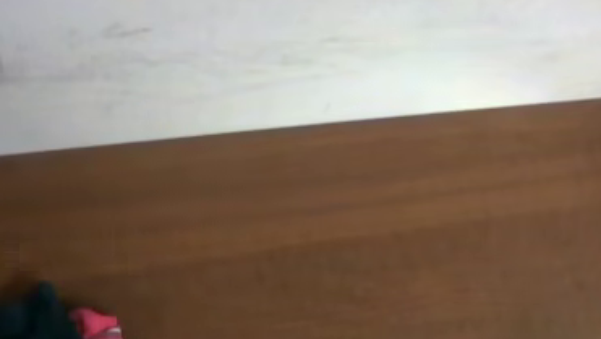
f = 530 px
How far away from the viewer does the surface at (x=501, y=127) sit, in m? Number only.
0.659
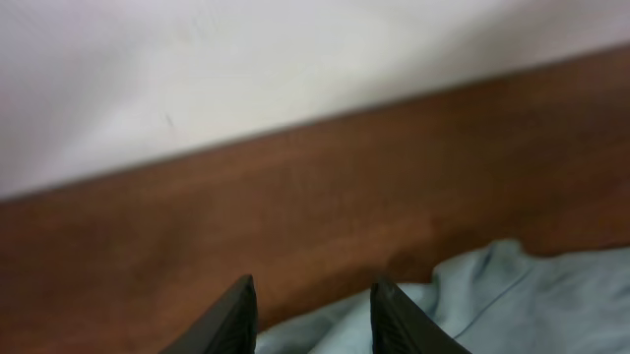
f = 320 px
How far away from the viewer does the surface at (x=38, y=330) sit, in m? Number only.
0.174
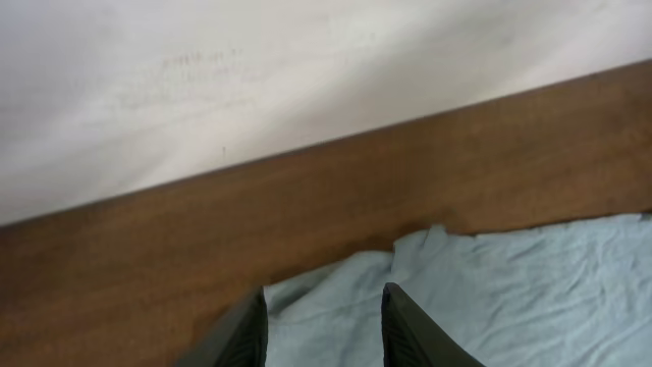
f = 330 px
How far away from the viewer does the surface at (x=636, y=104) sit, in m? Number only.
0.396
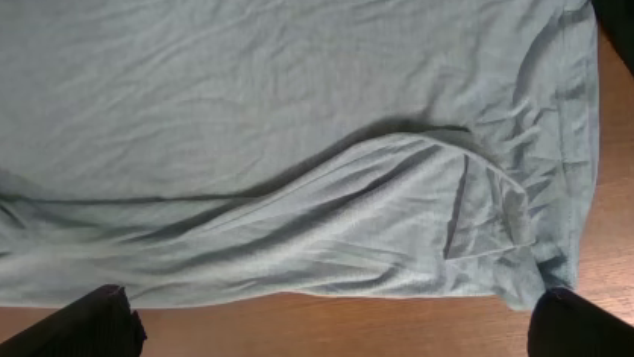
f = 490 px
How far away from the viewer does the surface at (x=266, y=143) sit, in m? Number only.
0.398
